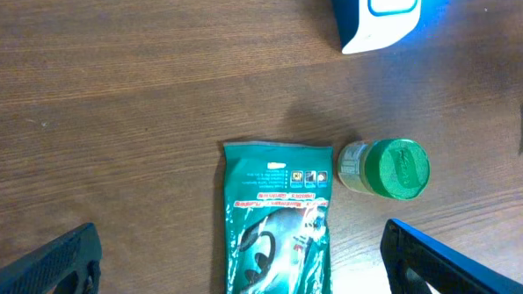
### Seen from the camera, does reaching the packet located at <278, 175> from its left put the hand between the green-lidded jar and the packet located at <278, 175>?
no

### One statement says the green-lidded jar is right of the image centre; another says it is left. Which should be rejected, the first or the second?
the second

